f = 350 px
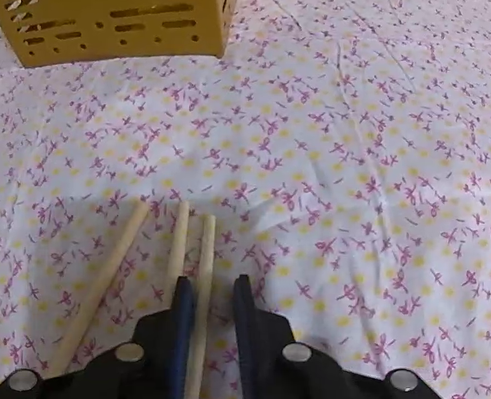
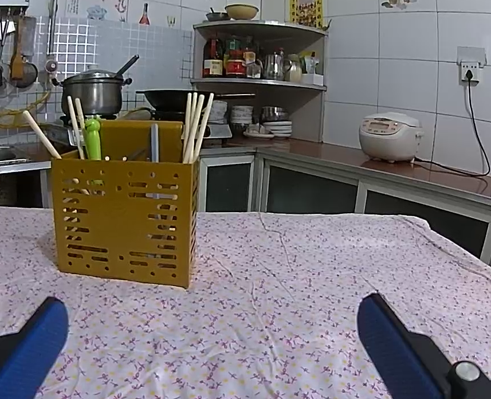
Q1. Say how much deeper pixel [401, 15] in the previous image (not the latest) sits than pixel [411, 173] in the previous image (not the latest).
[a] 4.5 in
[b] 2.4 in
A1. b

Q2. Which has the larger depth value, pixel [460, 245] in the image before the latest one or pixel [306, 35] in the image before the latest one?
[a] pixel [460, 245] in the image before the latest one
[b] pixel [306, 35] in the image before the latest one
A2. b

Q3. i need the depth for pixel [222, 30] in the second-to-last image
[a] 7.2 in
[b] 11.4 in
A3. a

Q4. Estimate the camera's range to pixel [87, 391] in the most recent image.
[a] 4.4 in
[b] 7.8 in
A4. b

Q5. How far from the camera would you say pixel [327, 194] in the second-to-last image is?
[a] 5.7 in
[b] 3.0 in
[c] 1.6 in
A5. a

